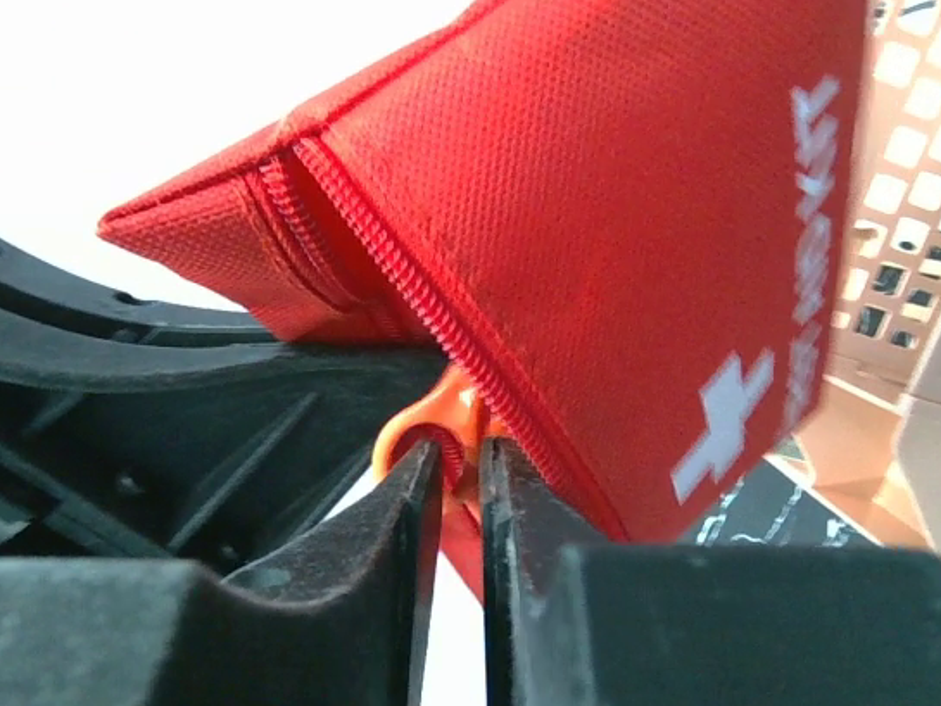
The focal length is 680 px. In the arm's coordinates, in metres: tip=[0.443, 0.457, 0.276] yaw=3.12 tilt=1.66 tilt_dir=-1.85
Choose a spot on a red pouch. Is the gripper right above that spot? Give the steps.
Red pouch: at (587, 185)
Going straight down, the gripper lands at: (461, 448)
Gap right in the picture ≈ 0.067 m
Gap up in the picture ≈ -0.018 m, ignoring height (the point only appears above the landing spot because of the viewpoint)
Picture right, in the arm's axes = (cos(yaw), sin(yaw)) = (cos(3.12), sin(3.12)) = (-1.000, 0.022)
Picture up, in the arm's axes = (-sin(yaw), cos(yaw)) = (-0.022, -1.000)
Move = gap right × picture right + gap up × picture up = 0.067 × (-1.000, 0.022) + (-0.018) × (-0.022, -1.000) = (-0.067, 0.019) m
Target = tip + move = (0.443, 0.457) + (-0.067, 0.019) = (0.376, 0.476) m
Length of the move = √((-0.067)² + 0.019²) = 0.070 m
Lined up (within 0.02 m)? 0.070 ≥ 0.02, so no
